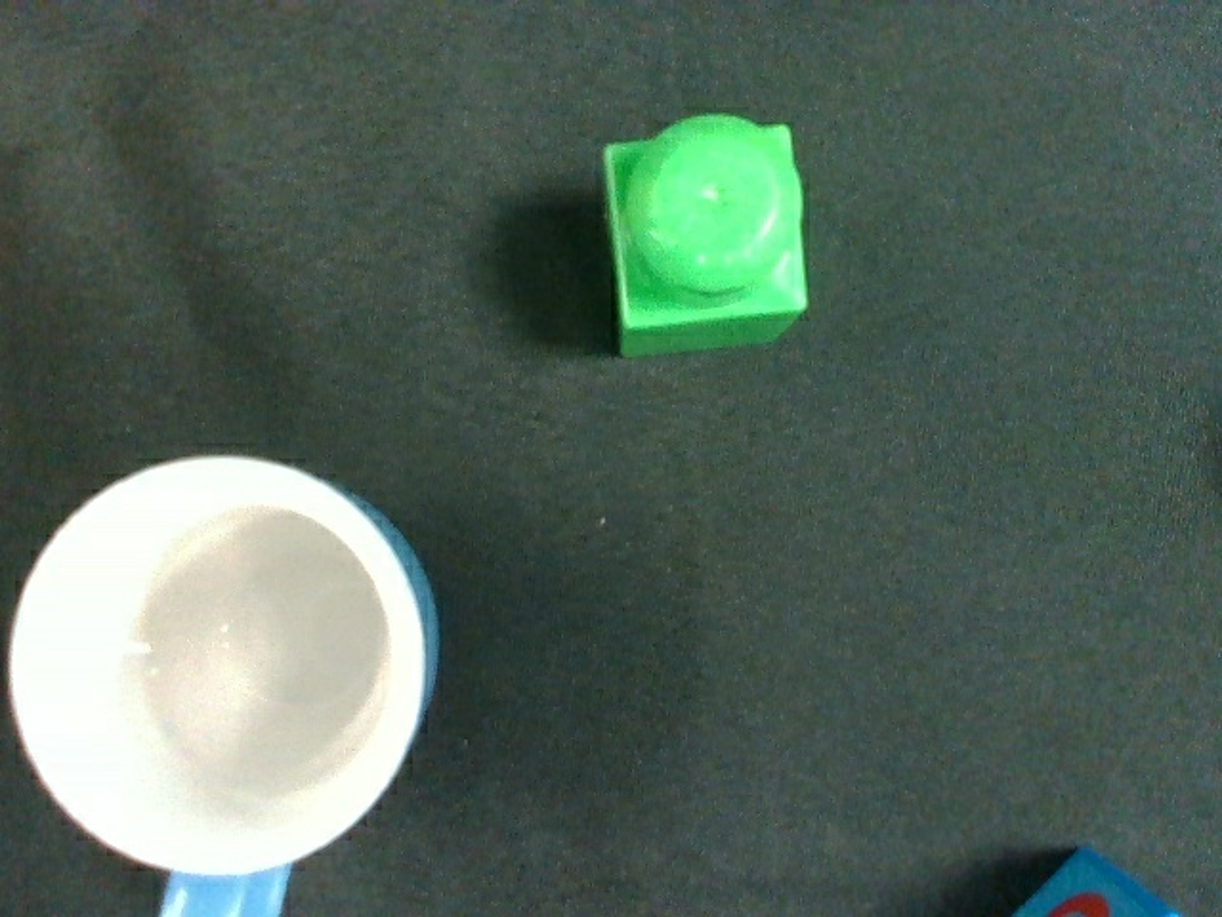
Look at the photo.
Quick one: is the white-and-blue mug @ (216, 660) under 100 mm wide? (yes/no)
Yes.
